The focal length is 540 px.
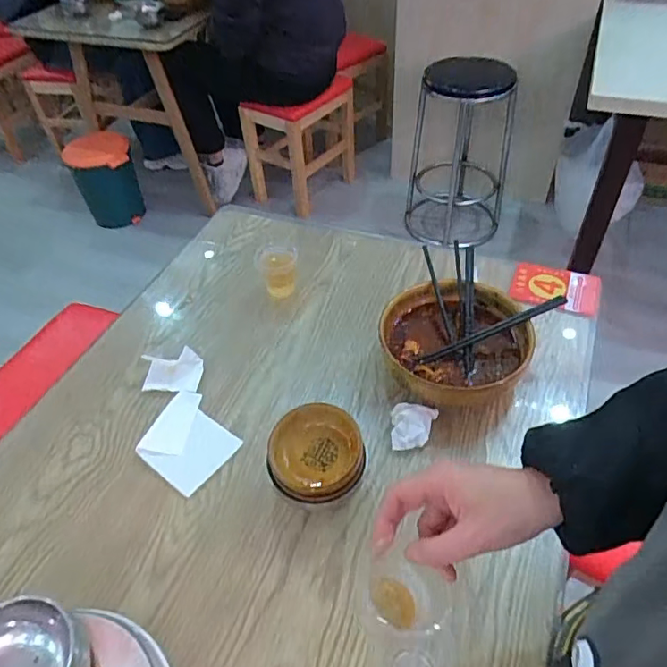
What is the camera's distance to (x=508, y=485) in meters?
0.372

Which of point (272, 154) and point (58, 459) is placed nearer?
point (58, 459)

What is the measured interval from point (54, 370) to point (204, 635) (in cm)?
84.7

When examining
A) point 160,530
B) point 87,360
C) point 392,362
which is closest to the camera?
point 160,530

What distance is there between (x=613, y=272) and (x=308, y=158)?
1.314m

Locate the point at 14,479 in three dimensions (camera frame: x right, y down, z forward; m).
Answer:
(-0.396, 0.182, 0.673)

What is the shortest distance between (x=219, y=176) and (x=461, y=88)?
3.297 ft

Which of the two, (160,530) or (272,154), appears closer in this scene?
(160,530)

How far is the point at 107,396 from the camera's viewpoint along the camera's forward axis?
29.79 inches

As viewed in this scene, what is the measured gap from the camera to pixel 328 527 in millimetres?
611

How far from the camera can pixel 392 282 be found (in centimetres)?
89.2

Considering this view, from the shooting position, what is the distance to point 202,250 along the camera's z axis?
0.951 m

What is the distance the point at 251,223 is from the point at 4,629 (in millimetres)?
720

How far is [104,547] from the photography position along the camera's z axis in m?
0.609

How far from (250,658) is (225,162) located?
1958mm

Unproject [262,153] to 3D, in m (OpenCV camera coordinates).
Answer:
(-0.288, -0.731, 2.197)

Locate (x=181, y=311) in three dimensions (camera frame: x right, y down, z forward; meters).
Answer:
(-0.243, -0.035, 0.869)

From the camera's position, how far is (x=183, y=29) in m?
1.774

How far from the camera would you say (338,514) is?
0.620m

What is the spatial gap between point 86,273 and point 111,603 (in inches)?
70.12

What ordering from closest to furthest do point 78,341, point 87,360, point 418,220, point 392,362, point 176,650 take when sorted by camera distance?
point 176,650 → point 392,362 → point 87,360 → point 78,341 → point 418,220

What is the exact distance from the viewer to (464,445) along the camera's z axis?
0.686 metres

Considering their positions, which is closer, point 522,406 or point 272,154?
point 522,406
